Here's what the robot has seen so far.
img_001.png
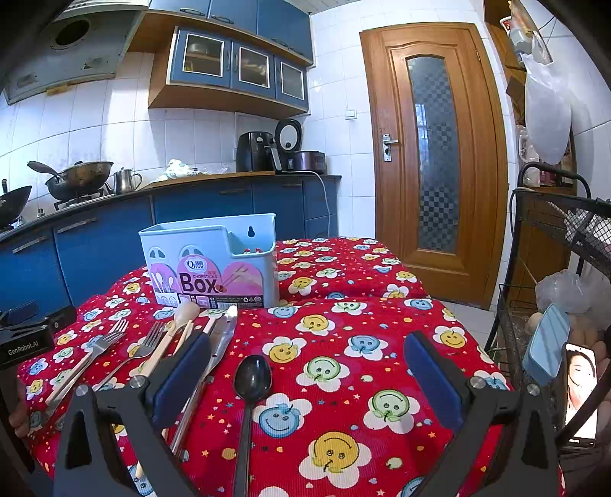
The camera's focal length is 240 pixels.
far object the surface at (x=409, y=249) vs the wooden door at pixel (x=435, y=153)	the surface at (x=409, y=249)
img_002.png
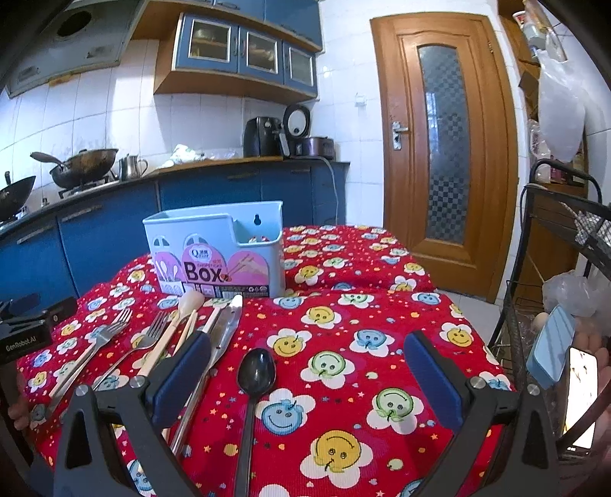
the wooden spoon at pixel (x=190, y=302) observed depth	25cm
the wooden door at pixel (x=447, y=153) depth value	106cm
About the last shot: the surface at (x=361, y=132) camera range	136cm
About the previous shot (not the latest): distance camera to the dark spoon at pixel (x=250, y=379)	15cm
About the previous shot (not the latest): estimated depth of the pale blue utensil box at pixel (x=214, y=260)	26cm
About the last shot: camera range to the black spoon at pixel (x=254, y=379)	15cm
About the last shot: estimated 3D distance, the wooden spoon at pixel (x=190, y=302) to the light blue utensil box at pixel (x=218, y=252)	7cm
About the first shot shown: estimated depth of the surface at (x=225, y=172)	112cm
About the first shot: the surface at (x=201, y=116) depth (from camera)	115cm
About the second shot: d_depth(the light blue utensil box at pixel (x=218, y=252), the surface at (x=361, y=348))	7cm
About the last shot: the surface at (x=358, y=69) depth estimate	116cm
